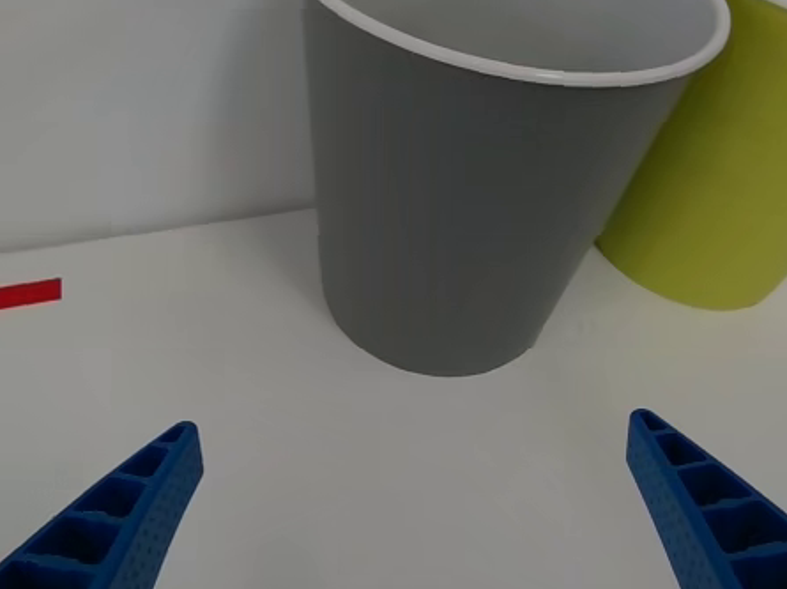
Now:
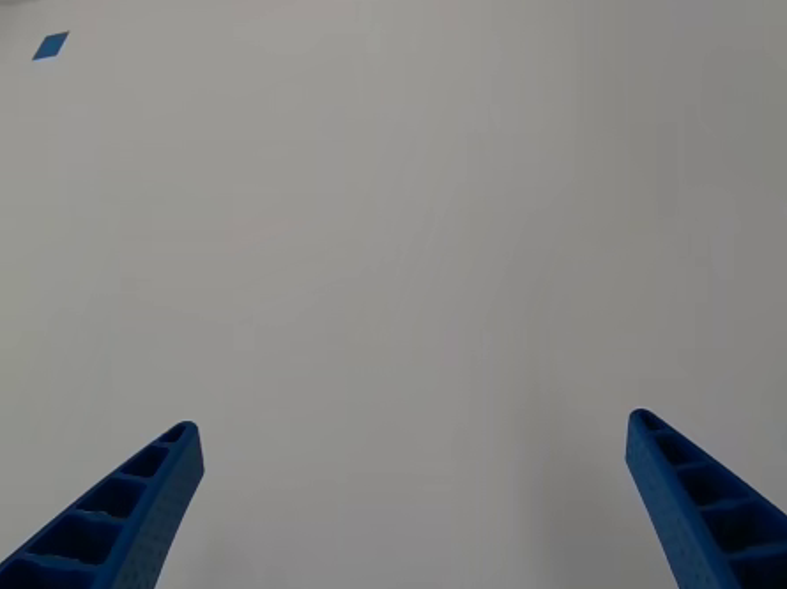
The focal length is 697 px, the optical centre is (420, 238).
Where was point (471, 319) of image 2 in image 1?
out of view
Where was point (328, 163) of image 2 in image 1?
out of view
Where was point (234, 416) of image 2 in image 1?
out of view
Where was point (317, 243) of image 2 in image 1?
out of view
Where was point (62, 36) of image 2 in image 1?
out of view
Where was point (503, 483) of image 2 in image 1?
out of view
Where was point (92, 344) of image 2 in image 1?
out of view
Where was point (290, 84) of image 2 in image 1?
out of view
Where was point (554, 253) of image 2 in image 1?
out of view
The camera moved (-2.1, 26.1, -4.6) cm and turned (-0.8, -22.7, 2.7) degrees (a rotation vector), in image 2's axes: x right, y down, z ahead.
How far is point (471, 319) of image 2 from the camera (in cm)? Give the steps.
Same point in image 1: out of view, so can't triangulate
Depth by eye ≈ 24.7 cm
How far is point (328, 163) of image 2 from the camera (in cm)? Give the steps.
Same point in image 1: out of view, so can't triangulate
Depth by eye ≈ 33.2 cm
